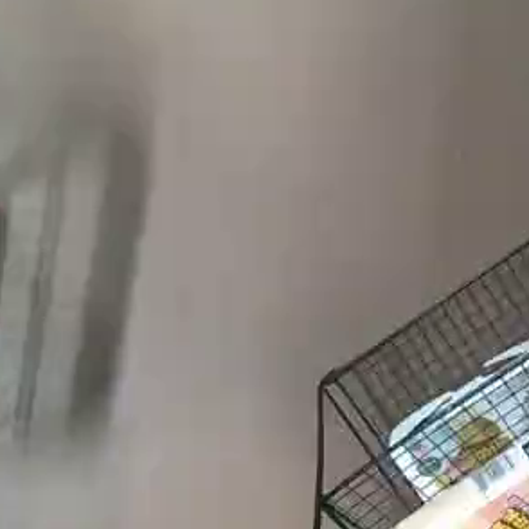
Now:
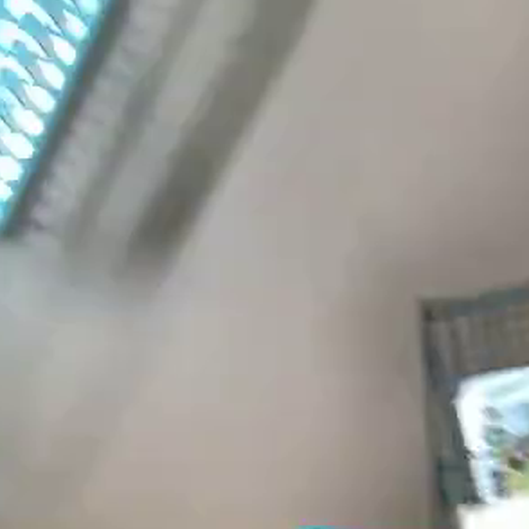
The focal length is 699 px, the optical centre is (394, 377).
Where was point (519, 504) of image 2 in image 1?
[425, 511]
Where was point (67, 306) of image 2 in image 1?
[35, 486]
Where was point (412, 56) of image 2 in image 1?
[244, 171]
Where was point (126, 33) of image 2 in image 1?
[10, 241]
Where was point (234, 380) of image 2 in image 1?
[197, 500]
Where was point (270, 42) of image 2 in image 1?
[126, 204]
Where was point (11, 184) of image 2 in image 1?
out of view
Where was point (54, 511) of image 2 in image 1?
out of view
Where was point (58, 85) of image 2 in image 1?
out of view
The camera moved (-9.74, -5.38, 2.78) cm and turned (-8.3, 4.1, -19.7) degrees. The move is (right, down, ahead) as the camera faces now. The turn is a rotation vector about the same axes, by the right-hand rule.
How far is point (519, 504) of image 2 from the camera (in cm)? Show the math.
Same point in image 1: (425, 511)
Lens distortion: small
Without the rotation = (425, 511) rotated by (8.3, -4.1, 19.7) degrees = (347, 404)
Disparity in x = 347 - 519 = -172 px
Pixels from centre = 347 - 394 = -47 px
Depth = (focal length * move right - pixels from centre * move ahead) / disparity = (699 * (-9.74) - (-47) * 2.78) / (-172) = (-6808.26 - (-130.66)) / (-172) = -6677.6 / (-172) = 38.8 cm
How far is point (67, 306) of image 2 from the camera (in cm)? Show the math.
Same point in image 1: (35, 486)
Lens distortion: small
Without the rotation = (35, 486) rotated by (8.3, -4.1, 19.7) degrees = (-29, 247)
Disparity in x = -29 - 67 = -96 px
Pixels from centre = -29 - 394 = -423 px
Depth = (focal length * move right - pixels from centre * move ahead) / disparity = (699 * (-9.74) - (-423) * 2.78) / (-96) = (-6808.26 - (-1175.94)) / (-96) = -5632.32 / (-96) = 58.7 cm
